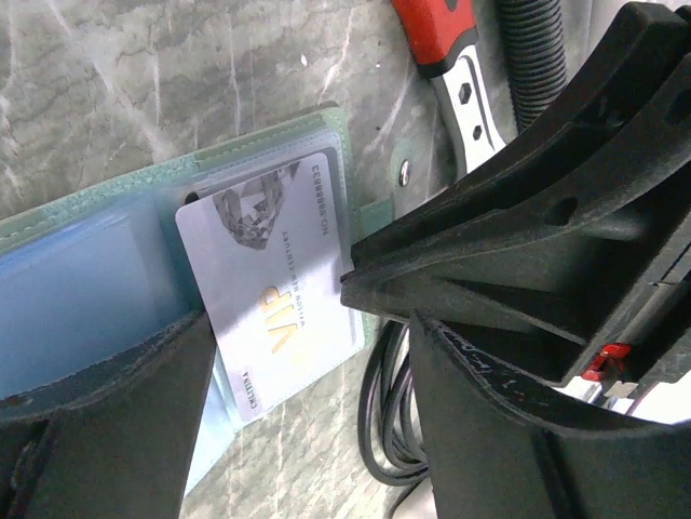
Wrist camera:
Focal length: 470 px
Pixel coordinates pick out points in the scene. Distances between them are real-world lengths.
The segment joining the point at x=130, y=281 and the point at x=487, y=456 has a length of 4 inches.
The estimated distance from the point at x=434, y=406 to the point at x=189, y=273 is 3 inches.
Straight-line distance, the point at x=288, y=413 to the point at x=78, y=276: 4 inches.
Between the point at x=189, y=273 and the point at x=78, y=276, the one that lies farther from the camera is the point at x=189, y=273.
